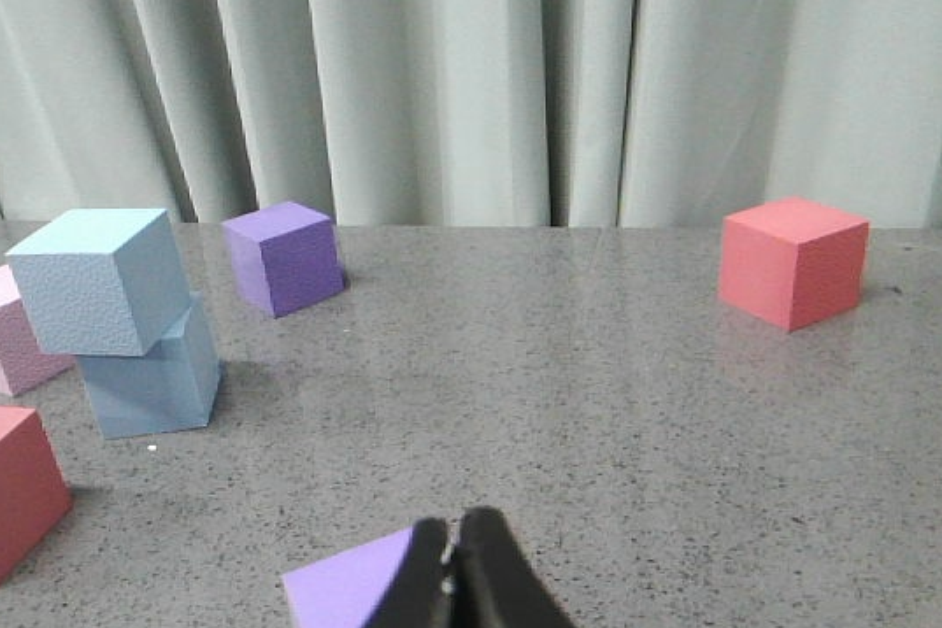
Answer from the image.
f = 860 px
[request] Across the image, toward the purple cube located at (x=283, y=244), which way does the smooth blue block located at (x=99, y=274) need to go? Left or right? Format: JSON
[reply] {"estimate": "right"}
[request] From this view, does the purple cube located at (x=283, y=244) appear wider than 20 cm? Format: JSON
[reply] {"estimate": false}
